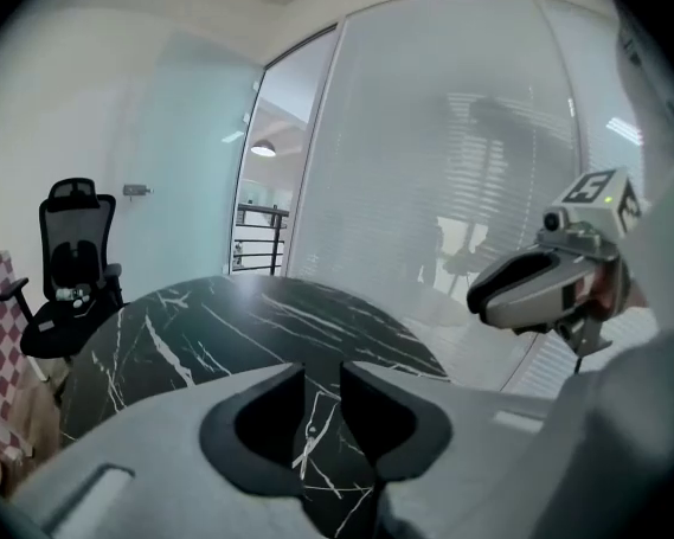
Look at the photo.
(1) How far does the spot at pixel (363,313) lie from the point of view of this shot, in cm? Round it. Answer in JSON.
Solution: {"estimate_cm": 56}
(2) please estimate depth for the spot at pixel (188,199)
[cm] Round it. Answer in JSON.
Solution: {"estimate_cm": 110}
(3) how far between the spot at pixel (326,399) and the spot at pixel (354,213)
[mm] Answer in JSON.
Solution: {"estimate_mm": 645}
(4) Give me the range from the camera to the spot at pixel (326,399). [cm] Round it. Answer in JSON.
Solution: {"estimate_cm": 25}
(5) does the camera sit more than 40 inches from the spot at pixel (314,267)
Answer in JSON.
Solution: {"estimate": false}
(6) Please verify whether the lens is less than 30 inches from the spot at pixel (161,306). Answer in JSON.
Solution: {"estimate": true}
